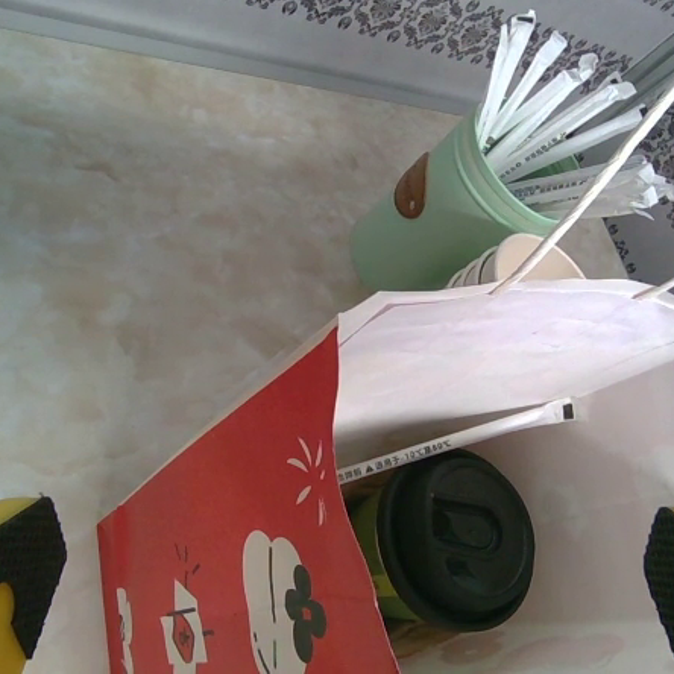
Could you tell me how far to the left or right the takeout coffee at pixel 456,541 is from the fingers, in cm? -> Close to 4.9 cm to the right.
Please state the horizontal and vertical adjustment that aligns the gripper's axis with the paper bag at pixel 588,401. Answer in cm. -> To line the gripper up with the paper bag at pixel 588,401 in its own frame, it should move 12.1 cm to the right and 10.3 cm down.
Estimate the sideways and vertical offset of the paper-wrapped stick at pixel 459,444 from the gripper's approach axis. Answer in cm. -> Move 5.4 cm to the right and 12.2 cm down.
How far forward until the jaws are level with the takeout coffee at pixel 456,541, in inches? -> About 5.4 in.
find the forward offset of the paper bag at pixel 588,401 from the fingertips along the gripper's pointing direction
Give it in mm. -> 189 mm or so.
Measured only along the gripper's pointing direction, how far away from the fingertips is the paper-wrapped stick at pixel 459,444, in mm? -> Looks like 177 mm.
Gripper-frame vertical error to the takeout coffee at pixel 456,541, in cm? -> The up/down offset of the takeout coffee at pixel 456,541 from the tool axis, in the end effector's frame, is 14.8 cm down.
